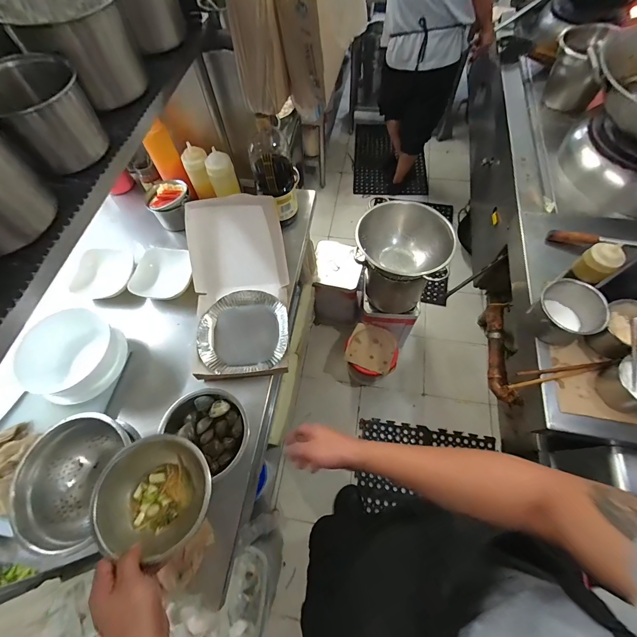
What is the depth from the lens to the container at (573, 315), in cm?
74.5
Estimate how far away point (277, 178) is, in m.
0.747
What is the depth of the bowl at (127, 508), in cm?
45.0
